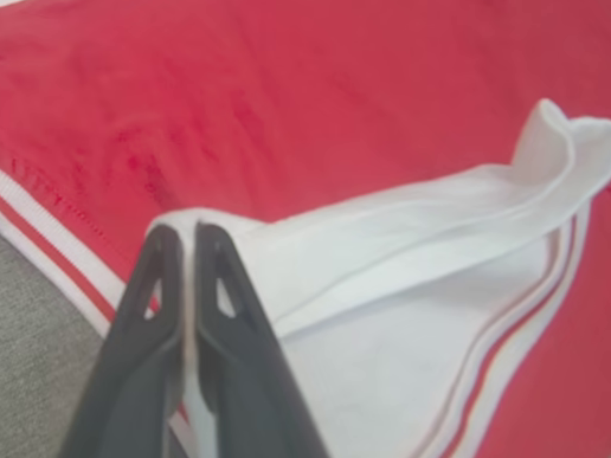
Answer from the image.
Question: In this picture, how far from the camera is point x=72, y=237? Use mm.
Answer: 157 mm

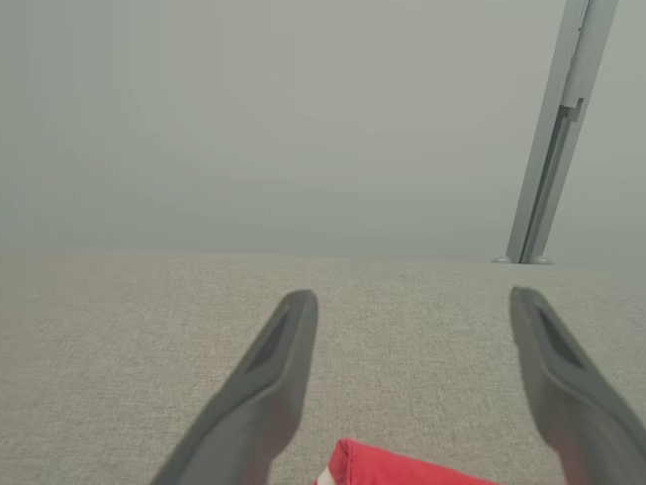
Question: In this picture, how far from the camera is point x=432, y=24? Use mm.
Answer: 613 mm

